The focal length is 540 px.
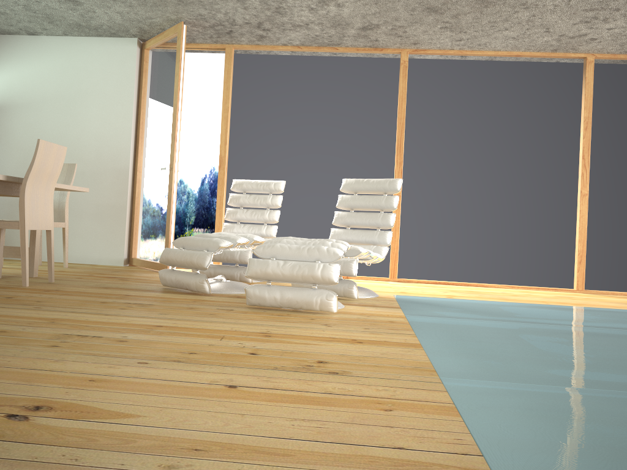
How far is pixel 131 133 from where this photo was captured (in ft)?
19.0

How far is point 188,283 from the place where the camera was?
12.4ft

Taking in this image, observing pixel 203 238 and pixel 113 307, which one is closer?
pixel 113 307

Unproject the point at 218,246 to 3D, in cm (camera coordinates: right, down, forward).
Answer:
(-67, 20, 379)

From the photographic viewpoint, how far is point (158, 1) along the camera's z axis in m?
4.83

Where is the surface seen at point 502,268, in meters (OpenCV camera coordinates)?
(1.95, 0.52, 5.59)

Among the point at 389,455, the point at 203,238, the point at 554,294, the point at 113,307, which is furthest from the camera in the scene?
the point at 554,294

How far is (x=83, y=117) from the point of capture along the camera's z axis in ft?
19.2

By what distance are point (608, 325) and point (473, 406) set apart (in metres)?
2.25

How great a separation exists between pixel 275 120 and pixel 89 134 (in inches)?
79.1

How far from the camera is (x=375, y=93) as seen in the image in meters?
5.74

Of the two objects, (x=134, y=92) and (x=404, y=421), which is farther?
(x=134, y=92)

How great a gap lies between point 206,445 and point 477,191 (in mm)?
4894

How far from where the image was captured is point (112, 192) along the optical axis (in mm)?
5799

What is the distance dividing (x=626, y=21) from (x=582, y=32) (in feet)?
1.22

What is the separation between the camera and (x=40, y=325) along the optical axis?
2431 millimetres

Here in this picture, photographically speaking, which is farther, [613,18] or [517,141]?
[517,141]

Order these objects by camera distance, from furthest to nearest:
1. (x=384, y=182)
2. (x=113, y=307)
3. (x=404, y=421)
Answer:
(x=384, y=182)
(x=113, y=307)
(x=404, y=421)

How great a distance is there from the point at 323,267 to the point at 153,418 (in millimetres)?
1896

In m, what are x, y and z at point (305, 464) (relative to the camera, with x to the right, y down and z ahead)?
(-0.02, 0.51, 1.14)

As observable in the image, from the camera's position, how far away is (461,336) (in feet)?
8.86

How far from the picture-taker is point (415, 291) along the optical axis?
478 centimetres

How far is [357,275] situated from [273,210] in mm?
1173
